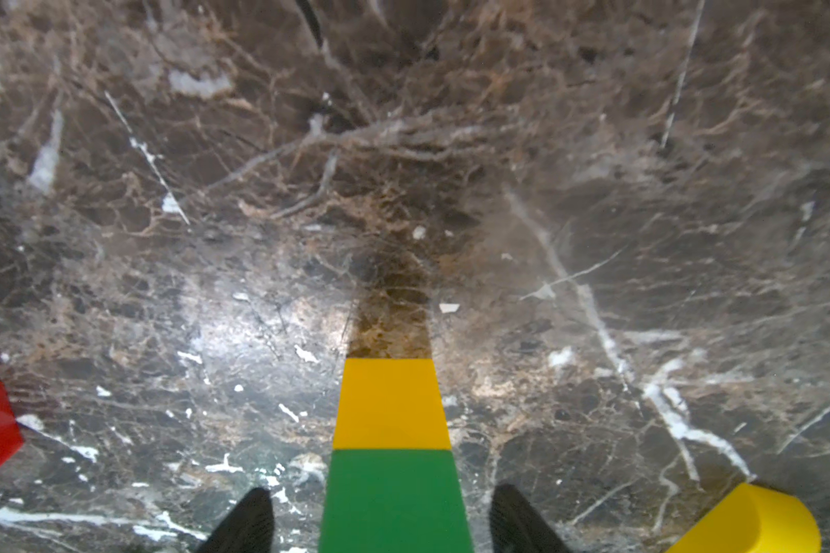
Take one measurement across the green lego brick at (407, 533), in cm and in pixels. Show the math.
Real size ≈ 3.1 cm
Edges: (321, 533), (469, 533)
Size in pixels = 469 - 321 = 148 px
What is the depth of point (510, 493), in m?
0.088
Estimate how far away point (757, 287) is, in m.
0.114
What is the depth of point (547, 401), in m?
0.134
